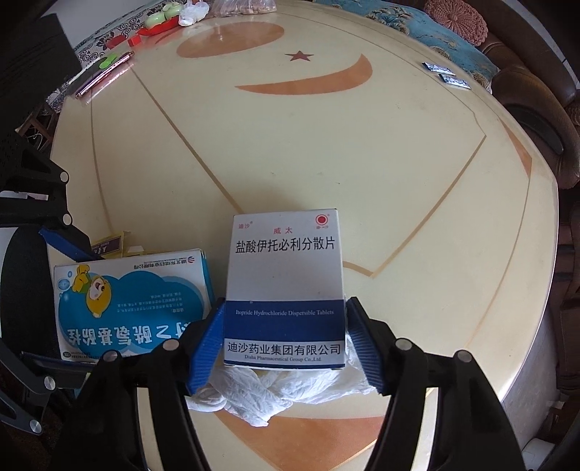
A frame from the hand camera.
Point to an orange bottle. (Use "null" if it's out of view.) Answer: null
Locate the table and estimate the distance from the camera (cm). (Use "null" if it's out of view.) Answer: (326,145), 17 centimeters
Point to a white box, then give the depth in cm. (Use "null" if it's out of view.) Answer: (285,286), 10 centimeters
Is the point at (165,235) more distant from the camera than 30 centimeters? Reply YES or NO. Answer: NO
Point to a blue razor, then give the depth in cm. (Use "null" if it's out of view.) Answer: null
